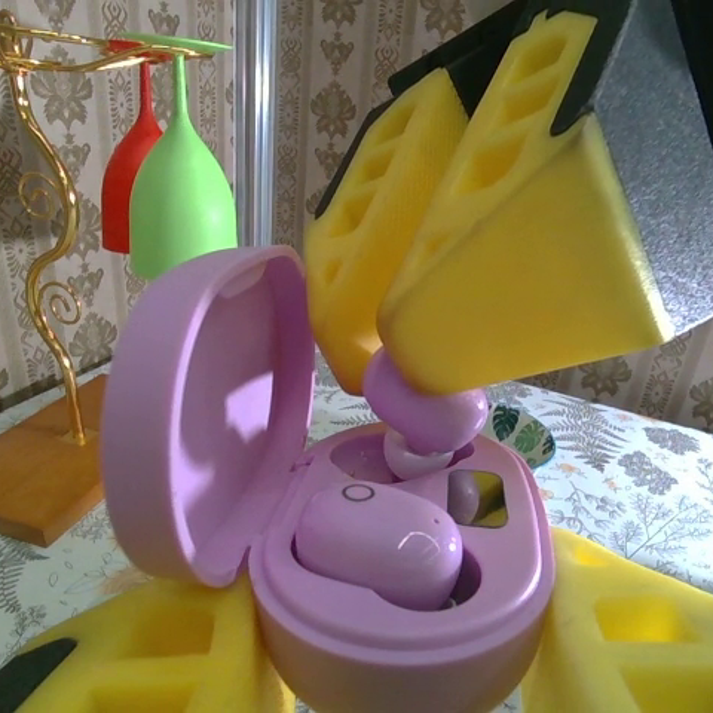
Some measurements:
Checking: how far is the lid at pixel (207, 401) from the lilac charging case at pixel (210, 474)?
10 millimeters.
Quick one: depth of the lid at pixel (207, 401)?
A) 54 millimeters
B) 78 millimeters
B
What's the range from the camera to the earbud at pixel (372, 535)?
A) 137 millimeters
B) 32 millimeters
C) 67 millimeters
C
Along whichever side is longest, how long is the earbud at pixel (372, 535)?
20 millimeters.
